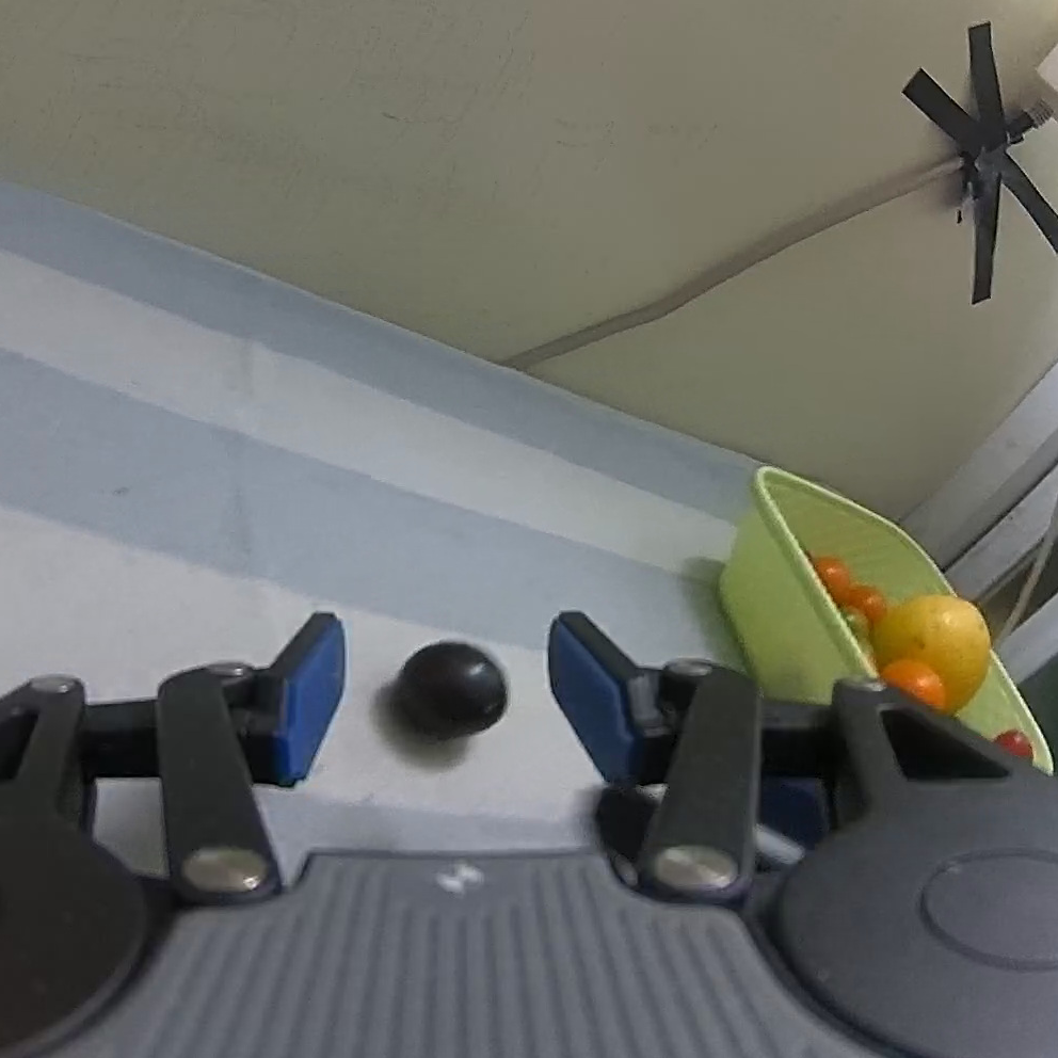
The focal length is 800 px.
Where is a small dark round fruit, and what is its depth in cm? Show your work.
Pixel: (448, 693)
Opposite edges: (393, 704), (504, 676)
Size in pixels = sqrt((504 - 393)^2 + (704 - 676)^2) = 114 px
Physical size ≈ 3.0 cm
Distance from the camera = focal length * physical size / size in pixels = 800 * 3.0 / 114 = 21.1 cm
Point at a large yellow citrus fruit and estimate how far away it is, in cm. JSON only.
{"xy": [940, 630], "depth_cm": 31.0}
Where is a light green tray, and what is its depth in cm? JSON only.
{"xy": [798, 645], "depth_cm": 28.4}
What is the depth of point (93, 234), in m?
0.299
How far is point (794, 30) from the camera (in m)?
0.320
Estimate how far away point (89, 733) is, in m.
0.088
